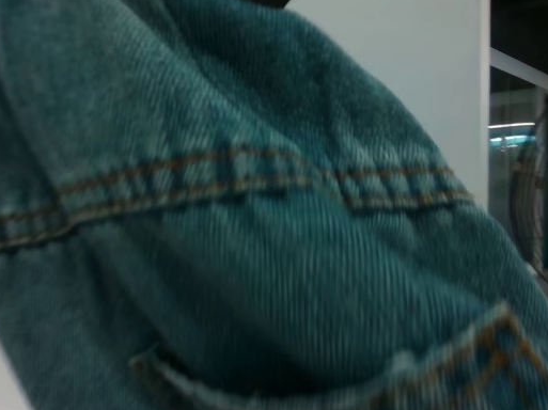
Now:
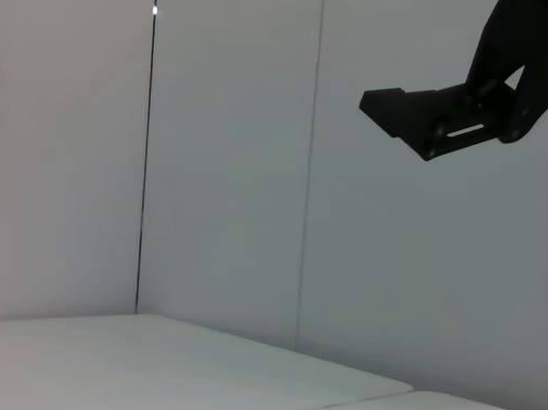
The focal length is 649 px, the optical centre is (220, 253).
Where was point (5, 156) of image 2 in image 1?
out of view
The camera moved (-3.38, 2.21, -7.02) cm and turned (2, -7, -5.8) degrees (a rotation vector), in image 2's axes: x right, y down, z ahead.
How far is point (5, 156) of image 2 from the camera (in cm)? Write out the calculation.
In image 1: out of view, so can't triangulate
Estimated depth: about 107.8 cm
